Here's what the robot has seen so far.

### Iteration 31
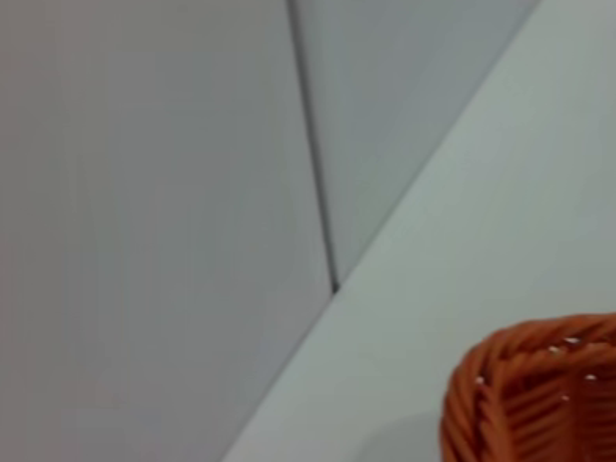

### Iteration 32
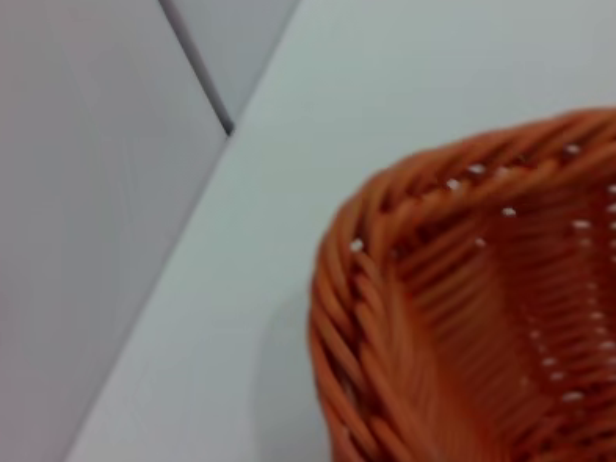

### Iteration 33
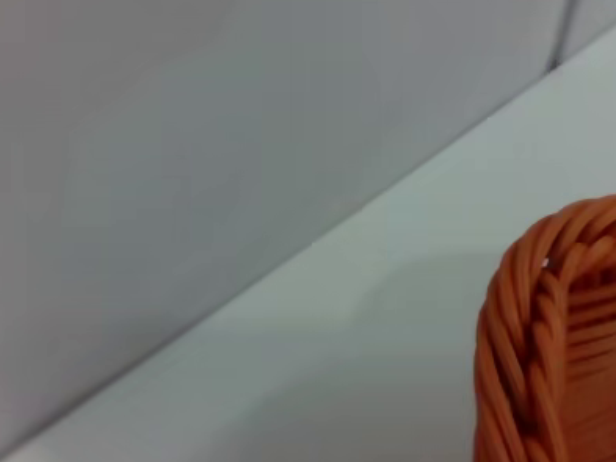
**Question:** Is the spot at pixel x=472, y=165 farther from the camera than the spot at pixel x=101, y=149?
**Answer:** yes

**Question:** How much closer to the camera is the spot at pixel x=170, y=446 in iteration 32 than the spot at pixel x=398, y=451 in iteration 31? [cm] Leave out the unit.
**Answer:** 7

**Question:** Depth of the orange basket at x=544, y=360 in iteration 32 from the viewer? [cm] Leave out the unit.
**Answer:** 24

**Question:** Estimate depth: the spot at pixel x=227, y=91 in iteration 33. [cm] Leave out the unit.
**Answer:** 21

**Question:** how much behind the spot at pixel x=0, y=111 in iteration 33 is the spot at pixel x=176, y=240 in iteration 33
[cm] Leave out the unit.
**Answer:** 7

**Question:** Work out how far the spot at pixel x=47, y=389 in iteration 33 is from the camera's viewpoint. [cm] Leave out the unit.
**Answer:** 26

